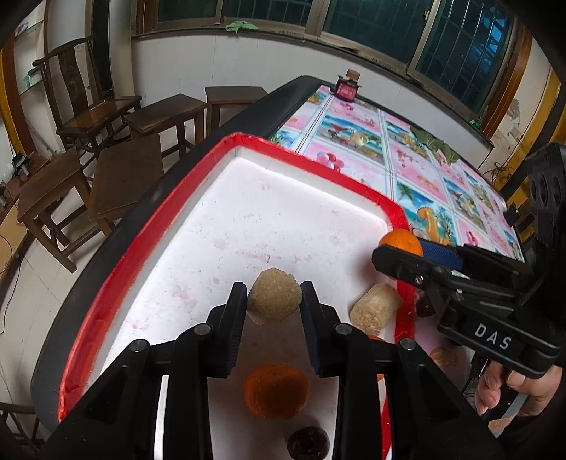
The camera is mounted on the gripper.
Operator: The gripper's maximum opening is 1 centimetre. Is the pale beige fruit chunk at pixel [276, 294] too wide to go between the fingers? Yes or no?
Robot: yes
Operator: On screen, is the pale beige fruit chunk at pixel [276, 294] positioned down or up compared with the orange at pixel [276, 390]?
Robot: up
